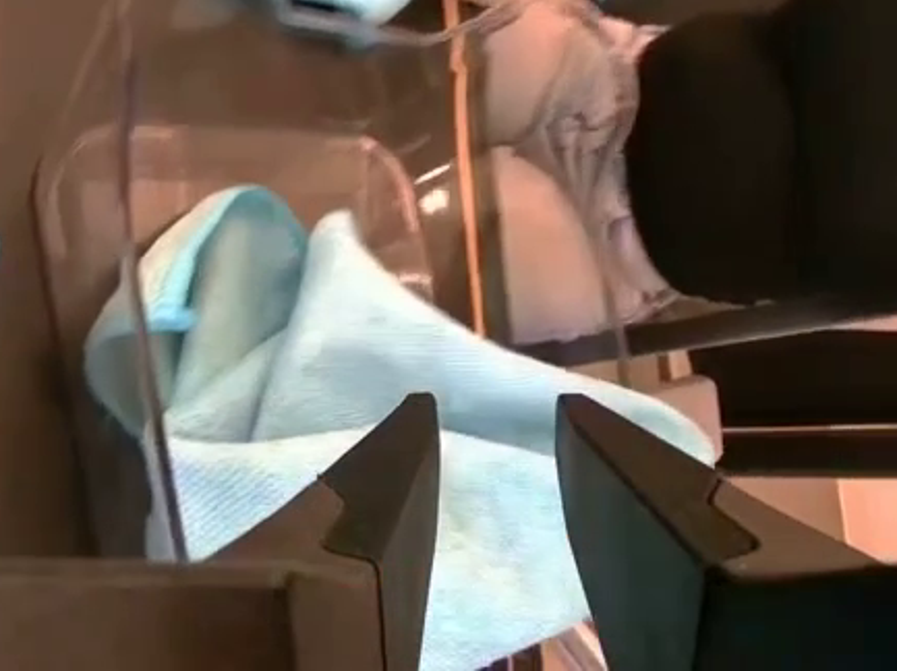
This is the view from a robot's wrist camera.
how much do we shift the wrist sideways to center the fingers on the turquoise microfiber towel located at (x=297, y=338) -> Left by 0.050 metres.
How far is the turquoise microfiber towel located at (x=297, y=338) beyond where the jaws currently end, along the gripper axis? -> 0.077 metres.
